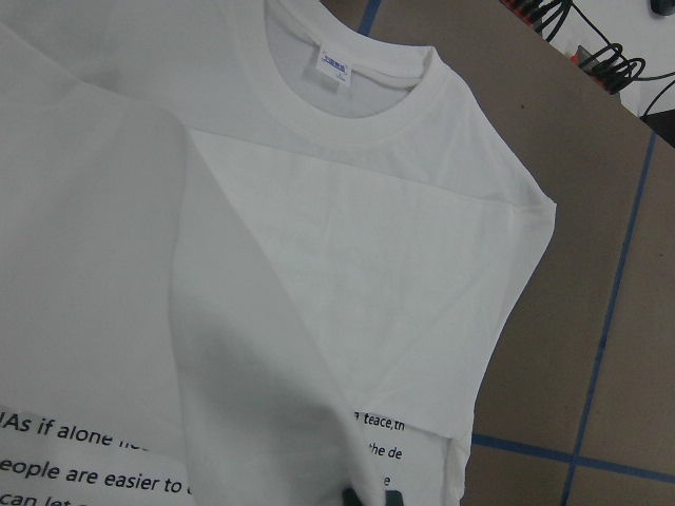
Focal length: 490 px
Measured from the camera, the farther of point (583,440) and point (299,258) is point (583,440).
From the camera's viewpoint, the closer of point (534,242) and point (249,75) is point (249,75).
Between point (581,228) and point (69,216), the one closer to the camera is point (69,216).
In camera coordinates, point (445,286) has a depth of 44 centimeters.
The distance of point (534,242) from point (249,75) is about 31 centimeters.
